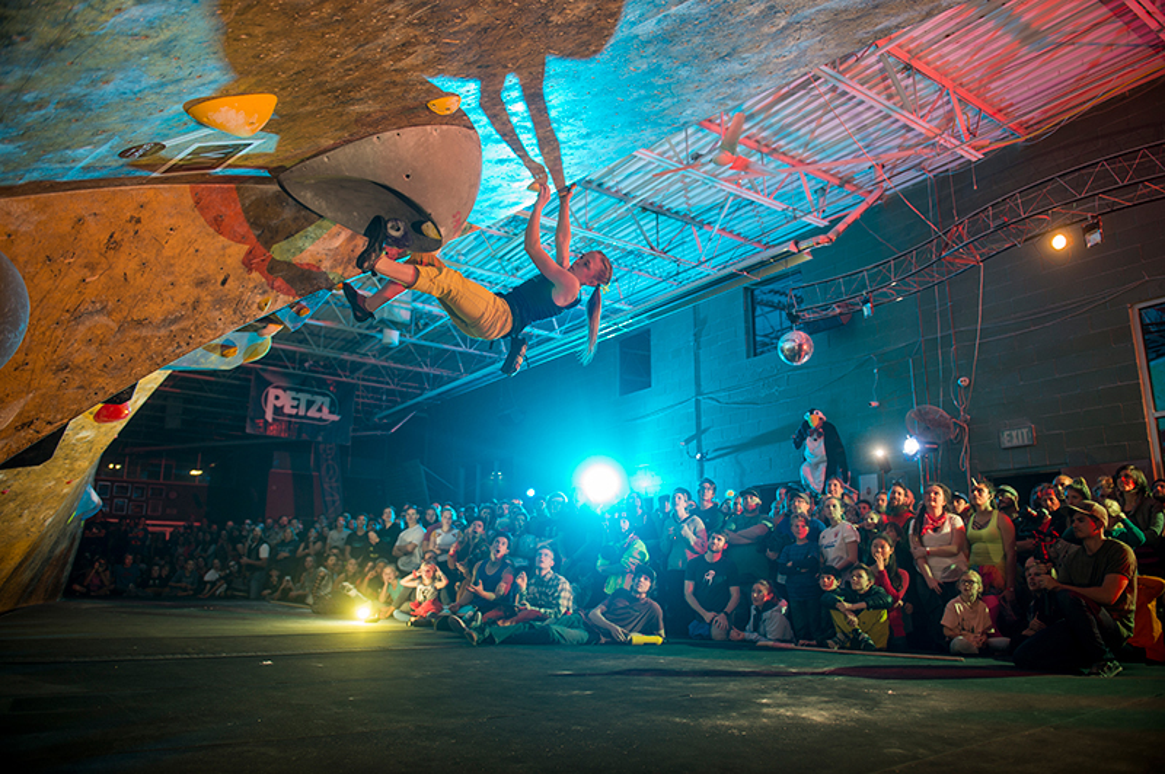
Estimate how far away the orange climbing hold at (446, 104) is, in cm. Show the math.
Endpoints: (428, 109), (460, 97)
Actual size ≈ 14.1 cm
Size in pixels = √((460 − 428)² + (109 − 97)²) = 34 px
Focal length ≈ 660 px
Depth = focal length × actual size ÷ size in pixels = 660 × 14.1 ÷ 34 = 273.7 cm
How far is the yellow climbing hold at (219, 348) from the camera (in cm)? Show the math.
Endpoints: (200, 349), (234, 341)
Actual size ≈ 23.7 cm
Size in pixels = √((234 − 200)² + (349 − 341)²) = 35 px
Depth = focal length × actual size ÷ size in pixels = 660 × 23.7 ÷ 35 = 446.9 cm
